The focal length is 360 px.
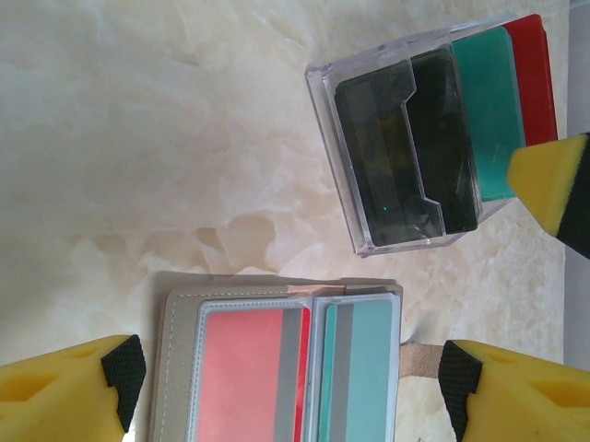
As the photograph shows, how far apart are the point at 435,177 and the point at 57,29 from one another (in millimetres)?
163

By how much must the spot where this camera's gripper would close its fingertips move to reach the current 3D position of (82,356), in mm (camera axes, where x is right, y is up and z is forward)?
(-46, 5, -16)

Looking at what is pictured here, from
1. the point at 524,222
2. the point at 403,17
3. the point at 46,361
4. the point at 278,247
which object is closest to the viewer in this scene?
the point at 46,361

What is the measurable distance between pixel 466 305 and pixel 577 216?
0.681 ft

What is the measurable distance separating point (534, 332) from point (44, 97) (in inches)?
20.75

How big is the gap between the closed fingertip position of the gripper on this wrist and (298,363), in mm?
78

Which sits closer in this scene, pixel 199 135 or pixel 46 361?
pixel 46 361

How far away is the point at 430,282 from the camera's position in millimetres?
268

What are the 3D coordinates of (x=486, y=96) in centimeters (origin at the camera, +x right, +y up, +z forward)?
(10.1, 6.5, 18.3)

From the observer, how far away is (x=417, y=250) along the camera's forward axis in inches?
10.01

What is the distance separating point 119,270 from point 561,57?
0.686 m

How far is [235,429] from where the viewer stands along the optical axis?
0.473 feet

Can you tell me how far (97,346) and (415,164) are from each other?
0.507 ft

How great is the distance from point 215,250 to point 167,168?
0.123 ft

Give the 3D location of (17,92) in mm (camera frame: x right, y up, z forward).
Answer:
(-80, 39, 105)

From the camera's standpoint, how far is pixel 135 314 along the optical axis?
0.417ft

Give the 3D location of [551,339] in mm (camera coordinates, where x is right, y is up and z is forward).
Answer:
(358, -157, 489)

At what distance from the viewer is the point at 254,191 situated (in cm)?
16.1

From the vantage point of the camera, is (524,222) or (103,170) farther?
(524,222)

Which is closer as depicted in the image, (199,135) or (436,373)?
(199,135)

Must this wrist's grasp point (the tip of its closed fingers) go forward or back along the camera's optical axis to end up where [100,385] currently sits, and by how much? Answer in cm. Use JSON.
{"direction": "back", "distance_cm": 1.9}

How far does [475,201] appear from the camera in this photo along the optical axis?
17.9 centimetres

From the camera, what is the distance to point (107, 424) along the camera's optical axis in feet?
0.253

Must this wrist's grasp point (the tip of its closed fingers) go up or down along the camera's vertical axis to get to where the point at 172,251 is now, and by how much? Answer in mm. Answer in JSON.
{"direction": "up", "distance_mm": 24}

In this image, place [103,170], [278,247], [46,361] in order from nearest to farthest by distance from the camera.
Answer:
[46,361]
[103,170]
[278,247]

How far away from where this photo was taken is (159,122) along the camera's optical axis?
0.133 m

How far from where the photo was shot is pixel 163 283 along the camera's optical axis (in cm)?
13.4
